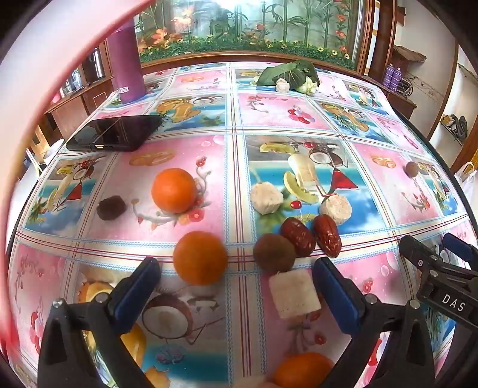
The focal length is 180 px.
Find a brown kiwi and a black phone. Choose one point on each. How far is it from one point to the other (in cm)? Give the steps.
Brown kiwi: at (274, 253), depth ~ 9.8 cm
Black phone: at (115, 133), depth ~ 19.8 cm
Difference in the image plane ~ 22.5 cm
Depth difference = 19.8 - 9.8 = 10.0 cm
Total distance = sqrt(difference in the image plane**2 + depth difference**2) = sqrt(22.5**2 + 10.0**2) = 24.6 cm
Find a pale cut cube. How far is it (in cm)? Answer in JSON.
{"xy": [294, 294], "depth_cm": 8.2}
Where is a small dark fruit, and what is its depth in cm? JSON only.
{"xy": [111, 207], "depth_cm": 13.6}
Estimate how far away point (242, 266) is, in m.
0.114
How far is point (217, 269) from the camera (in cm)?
9.6
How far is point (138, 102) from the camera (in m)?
0.292
